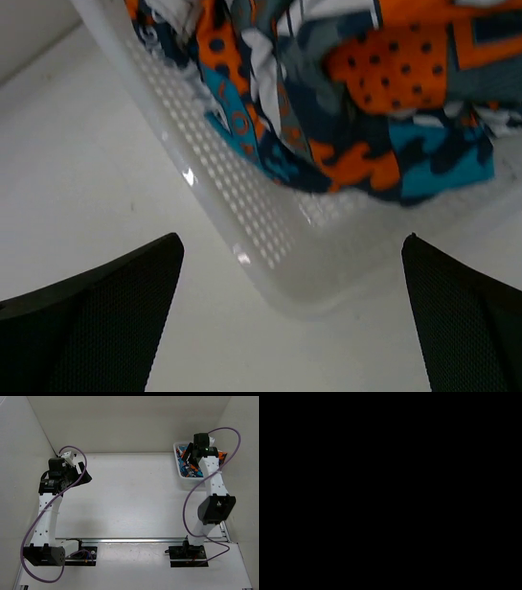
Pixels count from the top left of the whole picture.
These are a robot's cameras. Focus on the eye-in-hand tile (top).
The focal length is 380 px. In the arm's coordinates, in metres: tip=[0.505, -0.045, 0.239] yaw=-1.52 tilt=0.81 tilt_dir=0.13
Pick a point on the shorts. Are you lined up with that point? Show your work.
Shorts: at (383, 78)
Where the gripper would land if it went straight down: (319, 196)
Gap right in the image ≈ 0.044 m
Gap up in the image ≈ 0.082 m
Image right, in the arm's axes = (cos(yaw), sin(yaw)) = (cos(-1.52), sin(-1.52)) = (0.051, -0.999)
Image up, in the arm's axes = (-sin(yaw), cos(yaw)) = (0.999, 0.051)
Move = gap right * image right + gap up * image up = 0.044 * (0.051, -0.999) + 0.082 * (0.999, 0.051) = (0.084, -0.040) m
Target = tip + move = (0.505, -0.045) + (0.084, -0.040) = (0.589, -0.085) m
Length of the move = sqrt(0.084^2 + (-0.040)^2) = 0.093 m
Lined up (within 0.02 m)? 0.093 >= 0.02, so no
